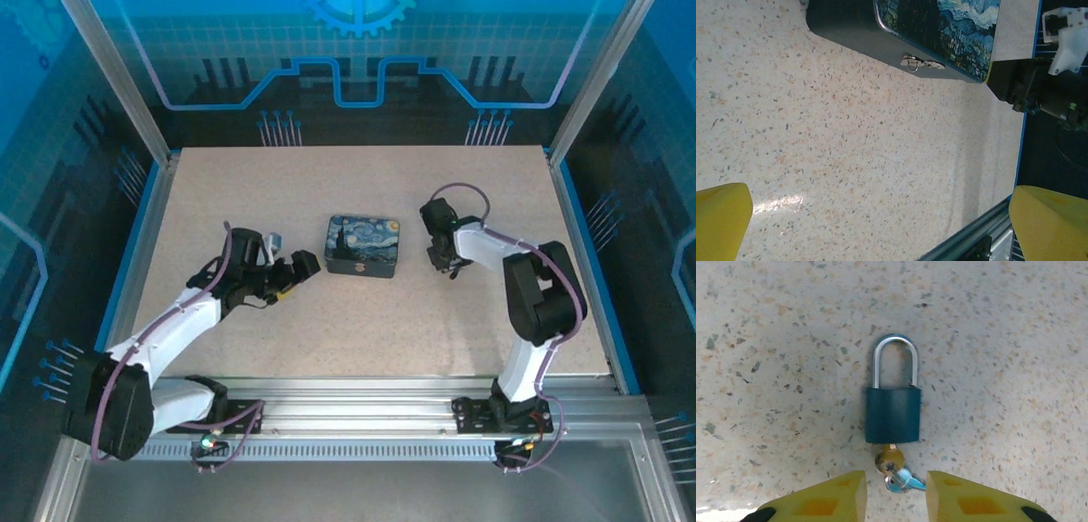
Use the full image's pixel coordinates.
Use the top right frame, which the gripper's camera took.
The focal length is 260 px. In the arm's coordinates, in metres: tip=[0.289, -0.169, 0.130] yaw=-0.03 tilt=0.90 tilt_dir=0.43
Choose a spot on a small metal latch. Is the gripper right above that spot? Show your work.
Small metal latch: pixel (920, 62)
Going straight down, the gripper lands at: (745, 138)
Offset right in the picture ≈ 0.121 m
Offset up in the picture ≈ 0.051 m
Picture right, in the arm's axes = (cos(yaw), sin(yaw)) = (cos(-0.03), sin(-0.03)) = (1.000, -0.030)
Picture up, in the arm's axes = (-sin(yaw), cos(yaw)) = (0.030, 1.000)
Move = offset right × picture right + offset up × picture up = 0.121 × (1.000, -0.030) + 0.051 × (0.030, 1.000) = (0.123, 0.047) m
Target = tip + move = (0.289, -0.169) + (0.123, 0.047) = (0.412, -0.122) m
Length of the move = √(0.123² + 0.047²) = 0.132 m
Lined up (within 0.02 m)? 0.132 ≥ 0.02, so no
